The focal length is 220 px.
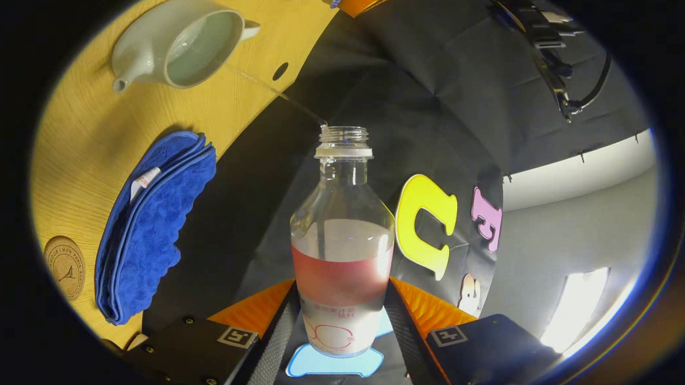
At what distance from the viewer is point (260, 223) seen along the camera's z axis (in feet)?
1.35

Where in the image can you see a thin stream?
(275, 90)

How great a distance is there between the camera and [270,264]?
1.293 ft

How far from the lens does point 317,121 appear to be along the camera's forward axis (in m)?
0.51

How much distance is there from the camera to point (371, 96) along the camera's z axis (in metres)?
0.52

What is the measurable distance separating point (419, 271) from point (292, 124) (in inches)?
23.68

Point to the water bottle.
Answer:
[341, 245]

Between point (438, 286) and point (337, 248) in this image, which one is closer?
point (337, 248)

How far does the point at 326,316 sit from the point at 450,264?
2.419 ft

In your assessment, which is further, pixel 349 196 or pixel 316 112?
pixel 316 112

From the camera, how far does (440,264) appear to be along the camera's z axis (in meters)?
0.63

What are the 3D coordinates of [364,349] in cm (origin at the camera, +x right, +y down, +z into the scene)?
(1.8, 14.5, 12.5)

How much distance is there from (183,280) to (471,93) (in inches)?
41.24

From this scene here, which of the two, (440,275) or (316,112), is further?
(440,275)

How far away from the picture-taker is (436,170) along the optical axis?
70.5cm

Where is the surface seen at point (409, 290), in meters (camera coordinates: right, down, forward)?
(0.042, 0.070, 0.115)

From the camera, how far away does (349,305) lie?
4.07 inches

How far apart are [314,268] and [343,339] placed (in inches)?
2.84

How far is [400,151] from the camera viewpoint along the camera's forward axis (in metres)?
0.60
